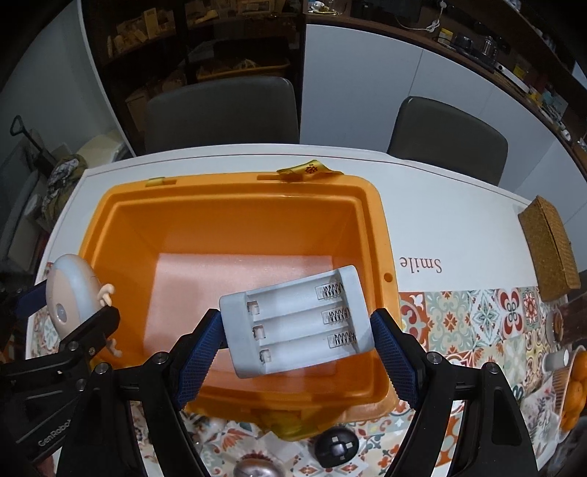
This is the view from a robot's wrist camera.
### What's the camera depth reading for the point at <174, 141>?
About 0.440m.

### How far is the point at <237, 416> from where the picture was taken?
0.108m, roughly.

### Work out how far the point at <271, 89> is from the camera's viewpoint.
Estimated at 0.385m.

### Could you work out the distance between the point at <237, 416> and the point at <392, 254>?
Roughly 0.155m.

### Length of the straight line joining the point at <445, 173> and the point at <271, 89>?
Straight line: 0.431m.

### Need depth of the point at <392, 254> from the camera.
Its depth is about 0.160m.

